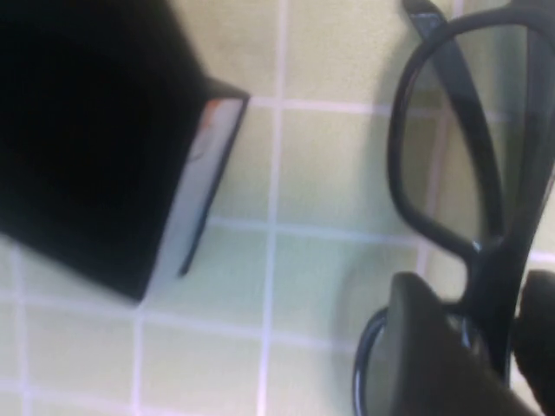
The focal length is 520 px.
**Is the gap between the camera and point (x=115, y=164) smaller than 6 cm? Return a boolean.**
False

